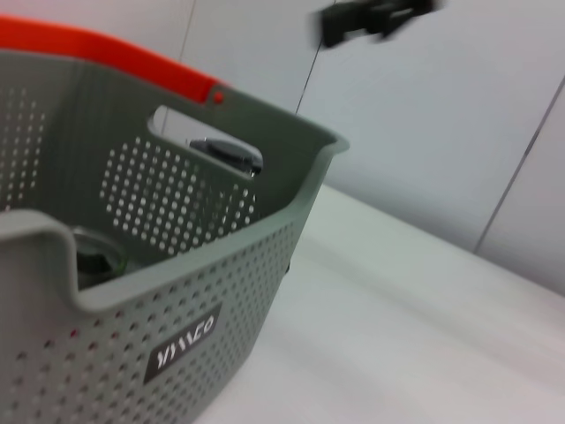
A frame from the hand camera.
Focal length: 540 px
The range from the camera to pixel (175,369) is 26.5 centimetres.
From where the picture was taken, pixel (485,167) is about 88.9 centimetres away.
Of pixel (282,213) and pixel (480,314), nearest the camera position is pixel (282,213).
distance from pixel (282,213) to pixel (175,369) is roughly 10.2 centimetres
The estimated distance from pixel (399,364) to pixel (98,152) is 33.3 centimetres.
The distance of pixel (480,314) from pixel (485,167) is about 31.4 centimetres.
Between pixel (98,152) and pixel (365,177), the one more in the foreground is pixel (98,152).
